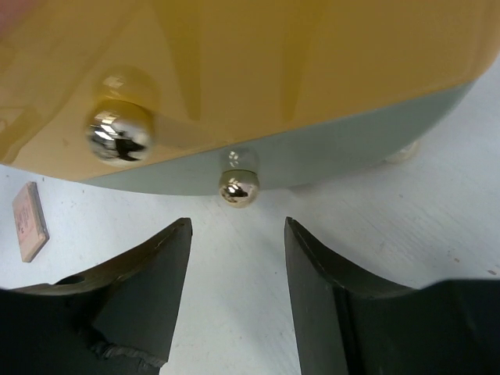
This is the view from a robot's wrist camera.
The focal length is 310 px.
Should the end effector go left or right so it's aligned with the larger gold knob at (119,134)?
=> The larger gold knob at (119,134) lies to the gripper's left.
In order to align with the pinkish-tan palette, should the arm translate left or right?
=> The pinkish-tan palette is positioned to the gripper's left.
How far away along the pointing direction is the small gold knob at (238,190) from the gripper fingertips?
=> The forward offset of the small gold knob at (238,190) from the gripper's fingertips along the approach axis is 0.5 inches.
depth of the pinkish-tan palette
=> From where the picture was taken, the pinkish-tan palette is about 15.3 inches away.
